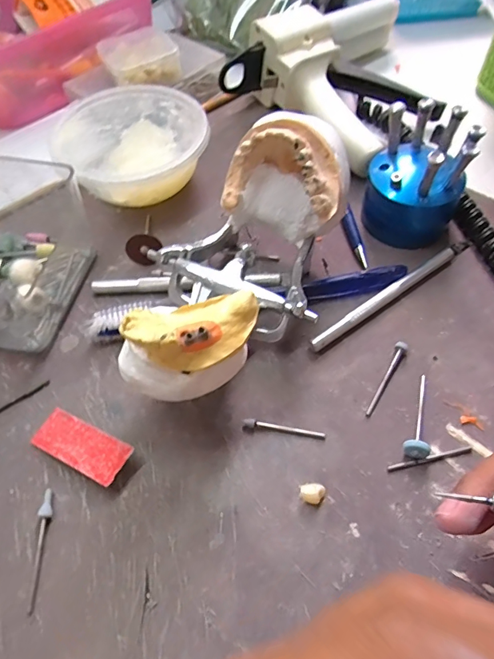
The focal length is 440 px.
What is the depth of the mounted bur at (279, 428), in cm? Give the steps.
Endpoints: (242, 423), (325, 435)
Real size ~ 4.3 cm
Size in the image = sqrt((325 - 242)**2 + (435 - 423)**2) = 84 px
Depth = focal length * real size / size in the image = 440 * 4.3 / 84 = 22.5 cm
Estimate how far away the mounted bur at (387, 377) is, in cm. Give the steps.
Endpoints: (402, 341), (368, 418)
Real size ~ 4.5 cm
Size in the image = sqrt((402 - 368)**2 + (418 - 341)**2) = 84 px
Depth = focal length * real size / size in the image = 440 * 4.5 / 84 = 23.6 cm
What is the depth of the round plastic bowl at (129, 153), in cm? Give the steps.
Endpoints: (49, 142), (208, 142)
Real size ~ 11.2 cm
Size in the image = 208 - 49 = 159 px
Depth = focal length * real size / size in the image = 440 * 11.2 / 159 = 31.0 cm
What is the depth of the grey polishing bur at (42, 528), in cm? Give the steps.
Endpoints: (45, 489), (33, 612)
Real size ~ 5.6 cm
Size in the image = sqrt((45 - 33)**2 + (612 - 489)**2) = 124 px
Depth = focal length * real size / size in the image = 440 * 5.6 / 124 = 19.9 cm
